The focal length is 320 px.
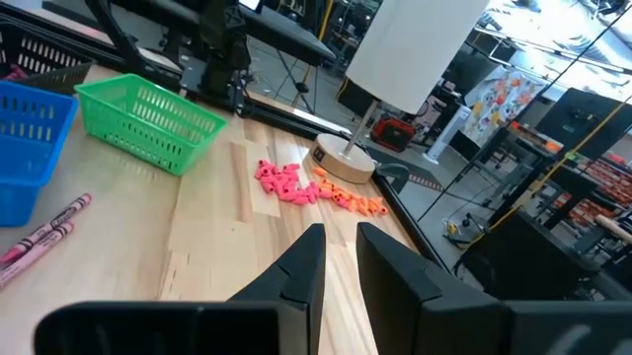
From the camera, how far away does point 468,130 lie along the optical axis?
4.580m

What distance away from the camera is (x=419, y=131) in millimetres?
4365

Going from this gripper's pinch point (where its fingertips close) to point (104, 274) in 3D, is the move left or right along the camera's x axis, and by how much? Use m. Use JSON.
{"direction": "left", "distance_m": 0.181}

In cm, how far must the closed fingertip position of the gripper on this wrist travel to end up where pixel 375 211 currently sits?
47.7

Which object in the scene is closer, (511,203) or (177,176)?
(177,176)

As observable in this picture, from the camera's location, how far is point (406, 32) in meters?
0.507

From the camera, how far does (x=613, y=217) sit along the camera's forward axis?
217.6 centimetres

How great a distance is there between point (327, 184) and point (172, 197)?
0.880 ft

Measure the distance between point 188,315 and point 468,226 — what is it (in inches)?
128.89

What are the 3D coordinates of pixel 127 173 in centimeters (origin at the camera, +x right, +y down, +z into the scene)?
(-21.5, -0.7, 36.7)

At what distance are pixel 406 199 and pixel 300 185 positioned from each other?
2502 mm

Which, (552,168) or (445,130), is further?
(445,130)

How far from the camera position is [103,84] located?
1.294ft

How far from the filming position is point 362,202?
0.566 meters

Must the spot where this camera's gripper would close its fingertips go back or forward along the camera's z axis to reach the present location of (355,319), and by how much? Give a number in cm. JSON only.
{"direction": "forward", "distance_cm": 23.5}

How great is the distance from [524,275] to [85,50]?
7.708 feet

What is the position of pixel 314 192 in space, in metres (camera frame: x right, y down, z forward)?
(0.000, 0.022, 0.516)

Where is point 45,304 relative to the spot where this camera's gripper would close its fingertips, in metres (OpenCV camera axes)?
(-0.198, 0.069, 0.112)

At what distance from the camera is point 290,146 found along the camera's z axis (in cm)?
64.5

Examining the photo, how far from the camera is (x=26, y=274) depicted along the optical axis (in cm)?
23.1

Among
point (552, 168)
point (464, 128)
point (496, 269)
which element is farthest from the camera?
point (464, 128)

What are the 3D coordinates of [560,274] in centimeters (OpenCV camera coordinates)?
(143.0, 55.5, 184.3)

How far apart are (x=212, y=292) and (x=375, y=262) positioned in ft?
0.820

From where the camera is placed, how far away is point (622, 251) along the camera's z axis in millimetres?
1936

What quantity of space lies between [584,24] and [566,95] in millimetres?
2536

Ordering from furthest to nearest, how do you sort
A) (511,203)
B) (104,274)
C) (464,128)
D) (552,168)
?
1. (464,128)
2. (511,203)
3. (552,168)
4. (104,274)

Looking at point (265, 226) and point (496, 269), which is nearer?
point (265, 226)
